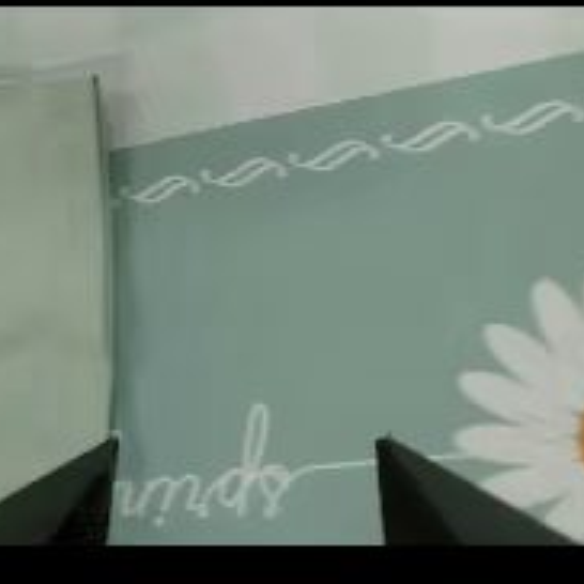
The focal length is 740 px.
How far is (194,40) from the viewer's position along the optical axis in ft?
0.964

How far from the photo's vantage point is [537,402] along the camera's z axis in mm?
264

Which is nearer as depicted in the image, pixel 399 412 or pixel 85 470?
pixel 85 470

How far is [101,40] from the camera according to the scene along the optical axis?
30.1 centimetres

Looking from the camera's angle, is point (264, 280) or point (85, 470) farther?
point (264, 280)

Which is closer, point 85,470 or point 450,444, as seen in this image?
point 85,470

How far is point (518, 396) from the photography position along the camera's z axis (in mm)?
265

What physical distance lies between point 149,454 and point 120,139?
13.0 centimetres

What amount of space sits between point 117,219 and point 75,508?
17.0cm

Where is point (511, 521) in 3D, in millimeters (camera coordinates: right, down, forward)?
(42, 44, 144)

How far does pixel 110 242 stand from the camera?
302 millimetres

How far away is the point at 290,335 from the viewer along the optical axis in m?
0.286

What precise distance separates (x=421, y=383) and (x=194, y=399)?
0.090 metres

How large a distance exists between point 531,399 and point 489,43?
12.8 cm

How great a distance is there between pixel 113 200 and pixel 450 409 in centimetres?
15.8

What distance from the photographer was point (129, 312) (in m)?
0.300

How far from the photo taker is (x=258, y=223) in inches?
11.38

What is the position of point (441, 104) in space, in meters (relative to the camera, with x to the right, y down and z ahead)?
(0.054, -0.068, 0.275)

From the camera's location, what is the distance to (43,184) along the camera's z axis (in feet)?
1.007

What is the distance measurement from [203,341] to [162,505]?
0.071m

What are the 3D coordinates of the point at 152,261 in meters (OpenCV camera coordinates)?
(-0.057, -0.013, 0.298)
